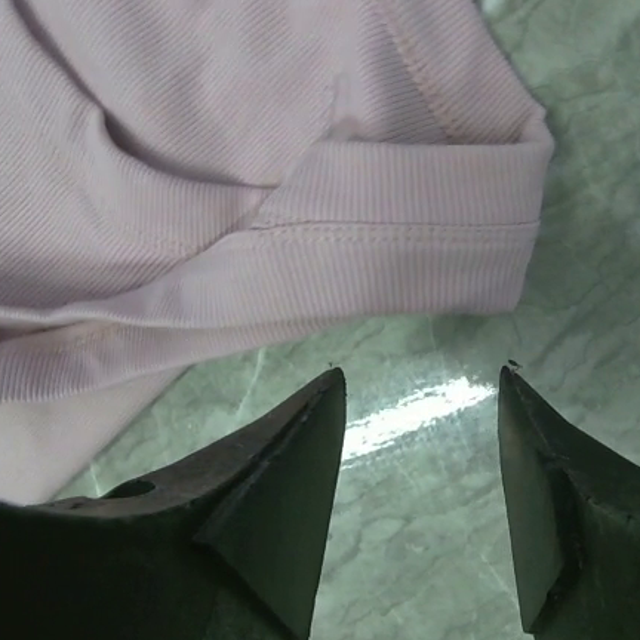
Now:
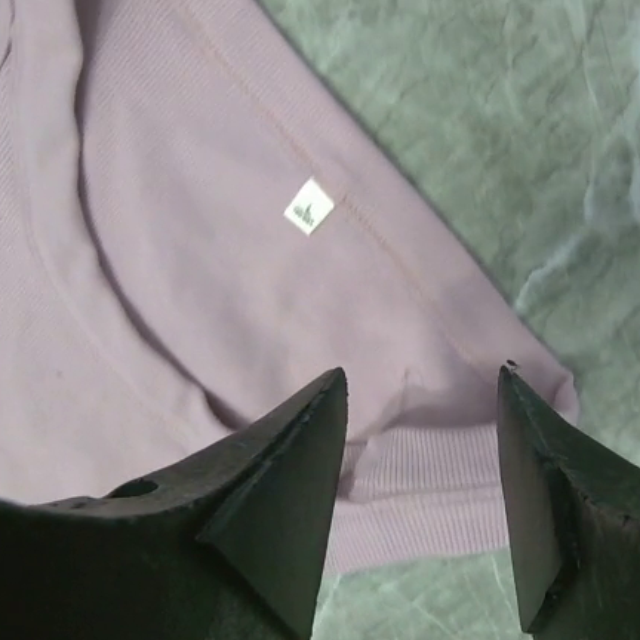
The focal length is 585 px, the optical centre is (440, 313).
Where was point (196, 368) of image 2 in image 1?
[92, 77]
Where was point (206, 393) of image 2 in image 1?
[104, 112]
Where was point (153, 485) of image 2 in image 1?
on the gripper
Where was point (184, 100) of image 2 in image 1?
out of view
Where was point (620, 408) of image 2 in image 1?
[618, 152]
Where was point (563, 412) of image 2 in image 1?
[540, 148]
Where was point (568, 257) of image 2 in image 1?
out of view
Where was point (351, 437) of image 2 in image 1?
[273, 180]
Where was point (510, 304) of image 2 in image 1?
out of view
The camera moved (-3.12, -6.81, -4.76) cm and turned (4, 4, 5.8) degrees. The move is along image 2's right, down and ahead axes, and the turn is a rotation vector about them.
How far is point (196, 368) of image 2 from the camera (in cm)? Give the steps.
Same point in image 1: (92, 77)
Lens distortion: small
With the camera's turn undone = (92, 77) rotated by (-4, -4, -5.8) degrees = (23, 152)
Shift in y = 152 - 368 = -216 px
Pixels from centre = 152 - 313 = -161 px
Depth = (focal length * move down - pixels from centre * move ahead) / shift = (585 * (-6.81) - (-161) * (-4.76)) / (-216) = (-3983.85 - 766.36) / (-216) = -4750.21 / (-216) = 22.0 cm
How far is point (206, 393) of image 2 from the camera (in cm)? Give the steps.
Same point in image 1: (104, 112)
Lens distortion: small
With the camera's turn undone = (104, 112) rotated by (-4, -4, -5.8) degrees = (37, 186)
Shift in y = 186 - 393 = -207 px
Pixels from centre = 186 - 313 = -127 px
Depth = (focal length * move down - pixels from centre * move ahead) / shift = (585 * (-6.81) - (-127) * (-4.76)) / (-207) = (-3983.85 - 604.52) / (-207) = -4588.37 / (-207) = 22.2 cm
